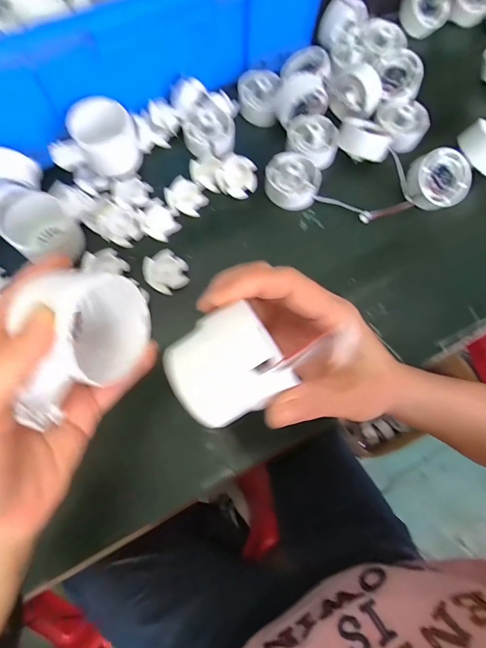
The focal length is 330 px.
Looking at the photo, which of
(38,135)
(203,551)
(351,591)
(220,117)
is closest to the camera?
(351,591)

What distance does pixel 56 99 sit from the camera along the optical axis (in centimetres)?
31.9

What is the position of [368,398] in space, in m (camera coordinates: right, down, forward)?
(0.072, 0.043, 0.193)

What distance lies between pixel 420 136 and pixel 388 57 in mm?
105

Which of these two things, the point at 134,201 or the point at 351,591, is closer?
the point at 351,591

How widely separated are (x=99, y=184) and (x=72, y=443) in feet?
0.949

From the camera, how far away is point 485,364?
949 millimetres

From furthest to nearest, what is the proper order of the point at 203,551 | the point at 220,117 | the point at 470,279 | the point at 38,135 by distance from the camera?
the point at 203,551
the point at 470,279
the point at 220,117
the point at 38,135

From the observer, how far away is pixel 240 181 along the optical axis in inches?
14.20

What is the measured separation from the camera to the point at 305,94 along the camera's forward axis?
0.363 meters

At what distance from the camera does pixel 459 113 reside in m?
0.480

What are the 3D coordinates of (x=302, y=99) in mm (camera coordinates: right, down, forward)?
(64, -244, 363)

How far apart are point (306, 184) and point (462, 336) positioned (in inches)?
8.73

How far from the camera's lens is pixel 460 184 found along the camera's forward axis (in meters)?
0.353

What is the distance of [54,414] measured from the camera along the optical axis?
0.173 meters

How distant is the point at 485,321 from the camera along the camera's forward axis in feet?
1.087

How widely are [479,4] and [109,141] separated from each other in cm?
50.4

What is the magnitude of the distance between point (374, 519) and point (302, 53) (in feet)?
1.978

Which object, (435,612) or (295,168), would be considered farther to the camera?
(295,168)

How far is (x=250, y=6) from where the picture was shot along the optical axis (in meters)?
0.340

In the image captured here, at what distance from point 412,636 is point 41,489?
243 mm

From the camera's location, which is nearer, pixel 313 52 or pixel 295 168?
pixel 295 168

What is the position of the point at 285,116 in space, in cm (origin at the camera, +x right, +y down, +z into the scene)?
(4.7, -23.1, 37.3)
